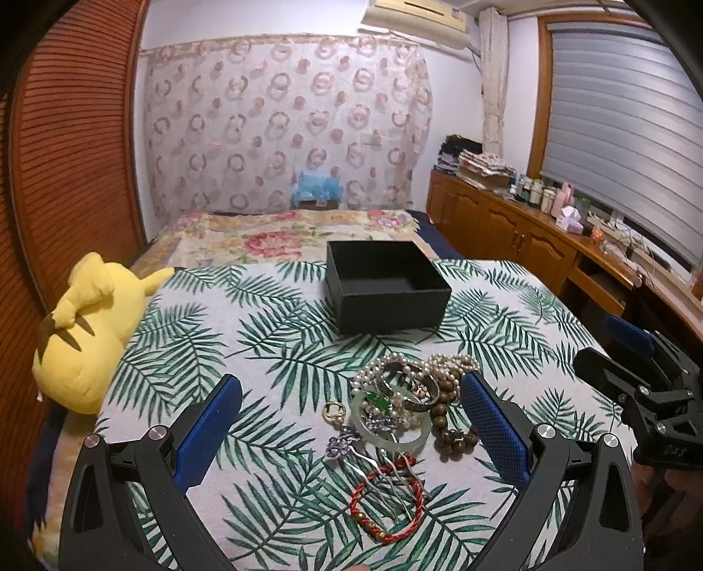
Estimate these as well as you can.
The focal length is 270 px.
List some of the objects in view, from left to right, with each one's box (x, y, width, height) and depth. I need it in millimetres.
1. blue plastic bag: [292, 172, 50, 35], 1976 mm
2. gold ring: [322, 401, 25, 25], 215 mm
3. black open box: [326, 241, 125, 94], 384 mm
4. silver hairpin: [326, 437, 71, 85], 185 mm
5. red braided bracelet: [350, 456, 74, 87], 139 mm
6. jade bangle: [351, 386, 81, 68], 182 mm
7. pearl necklace: [351, 352, 127, 77], 244 mm
8. silver hairpin: [366, 417, 63, 80], 199 mm
9. dark metal bangle: [377, 361, 62, 51], 248 mm

